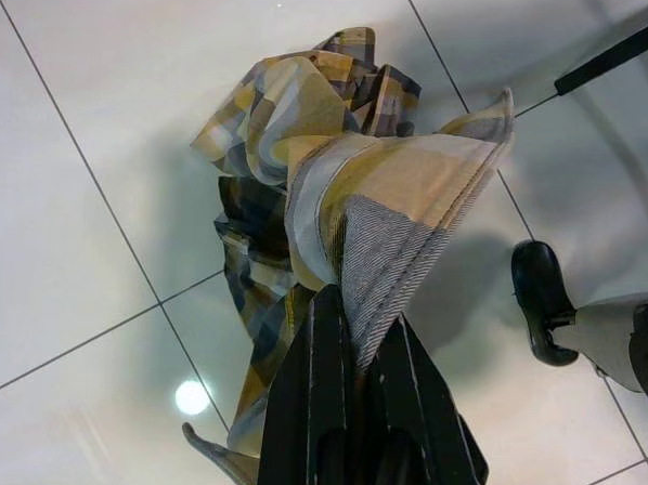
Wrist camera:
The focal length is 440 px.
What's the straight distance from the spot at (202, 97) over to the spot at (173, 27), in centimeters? 12.0 cm
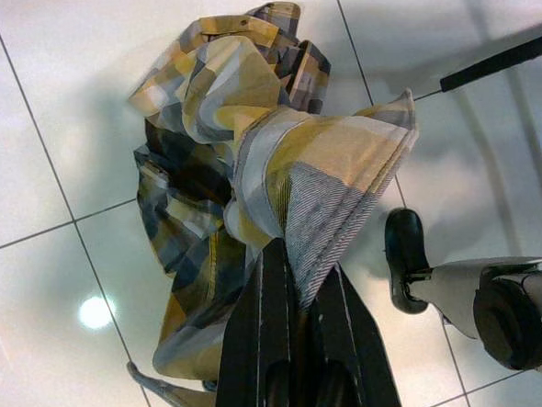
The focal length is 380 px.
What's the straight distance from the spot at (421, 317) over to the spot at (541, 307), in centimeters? 41.5 cm
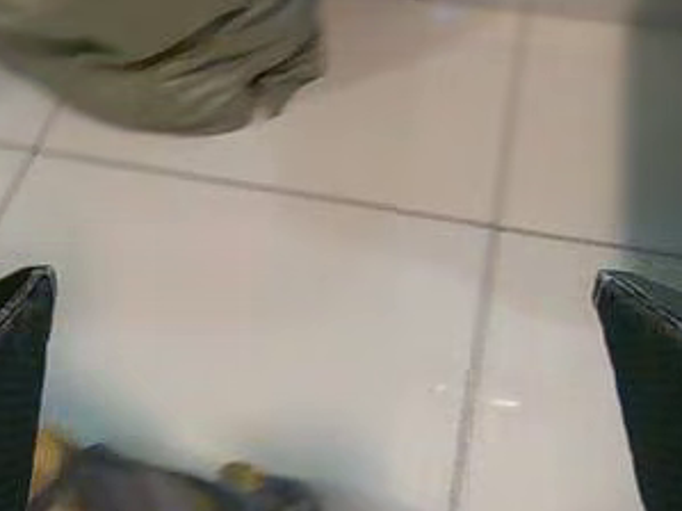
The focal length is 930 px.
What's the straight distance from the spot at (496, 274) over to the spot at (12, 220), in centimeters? 55.9 cm
